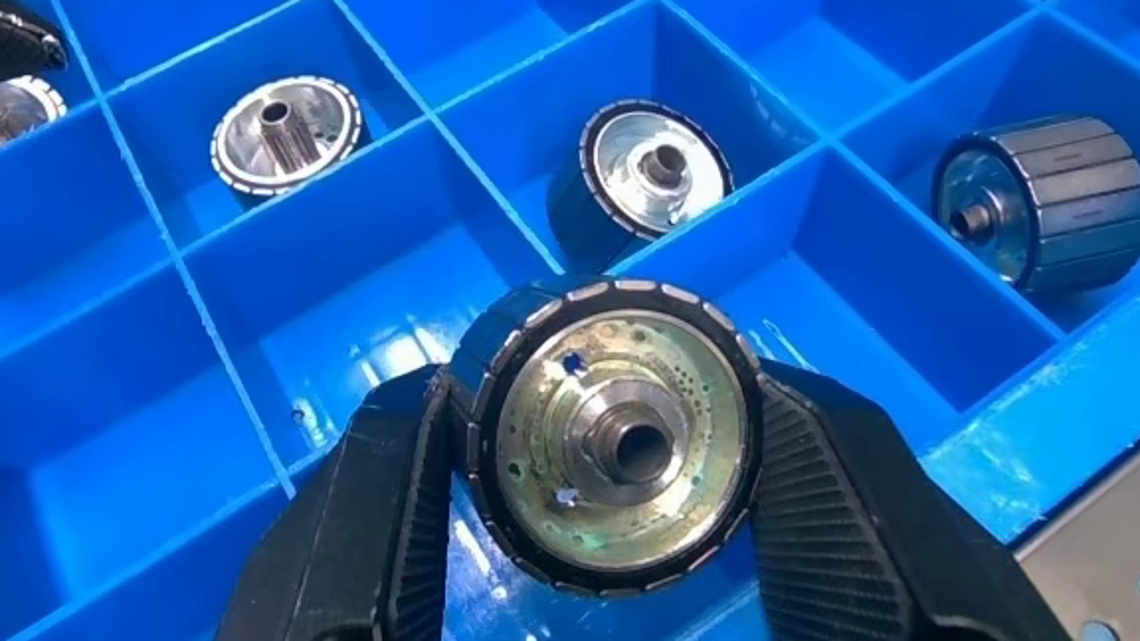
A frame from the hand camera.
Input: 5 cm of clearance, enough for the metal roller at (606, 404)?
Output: yes
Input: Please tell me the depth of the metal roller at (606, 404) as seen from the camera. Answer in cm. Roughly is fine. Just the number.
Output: 9
